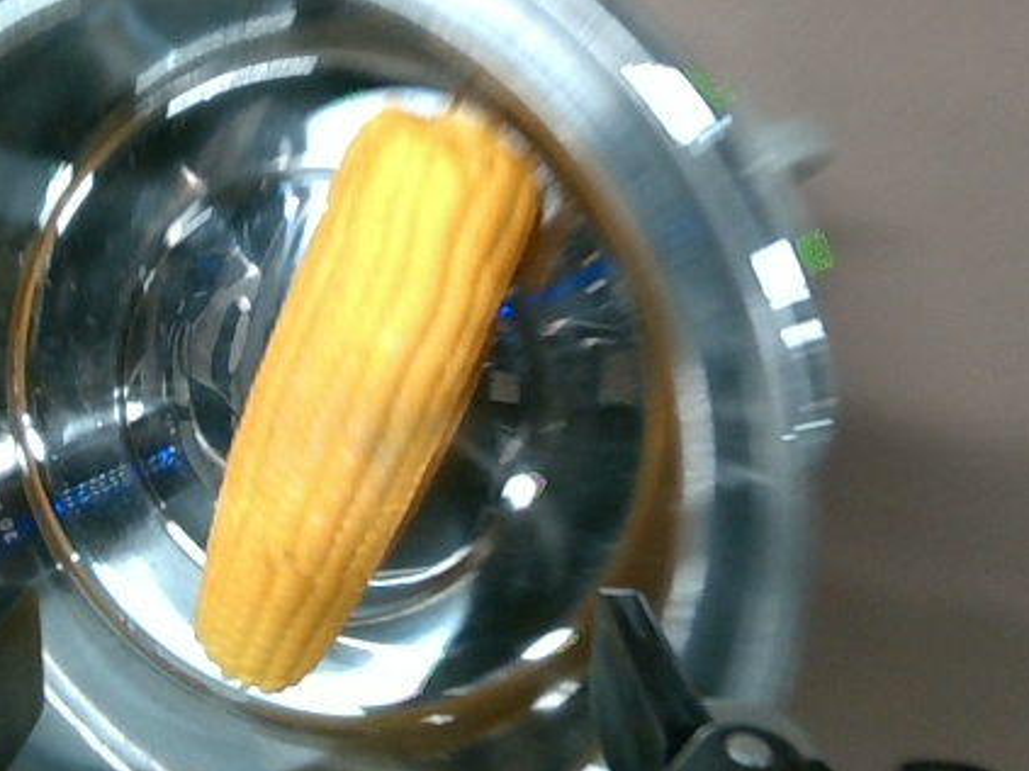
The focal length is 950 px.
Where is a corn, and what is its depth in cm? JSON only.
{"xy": [370, 380], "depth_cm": 20.1}
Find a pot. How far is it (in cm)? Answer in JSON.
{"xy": [750, 390], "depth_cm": 15.9}
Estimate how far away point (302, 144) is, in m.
0.244
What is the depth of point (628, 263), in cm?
16.7
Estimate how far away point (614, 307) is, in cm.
23.8
